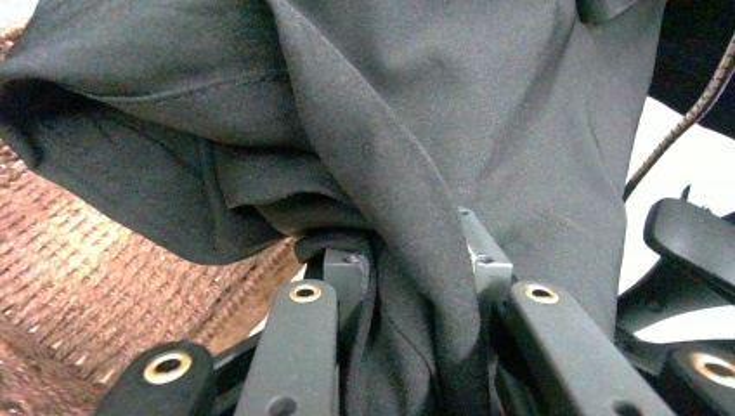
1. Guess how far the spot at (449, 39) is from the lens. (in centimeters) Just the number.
13.1
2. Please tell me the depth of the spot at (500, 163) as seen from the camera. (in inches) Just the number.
5.7
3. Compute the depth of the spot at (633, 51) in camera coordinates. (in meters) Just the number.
0.177
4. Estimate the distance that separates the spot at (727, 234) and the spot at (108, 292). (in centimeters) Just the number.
61.9
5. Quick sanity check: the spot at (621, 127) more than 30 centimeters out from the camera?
No.
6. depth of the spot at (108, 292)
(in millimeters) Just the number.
302
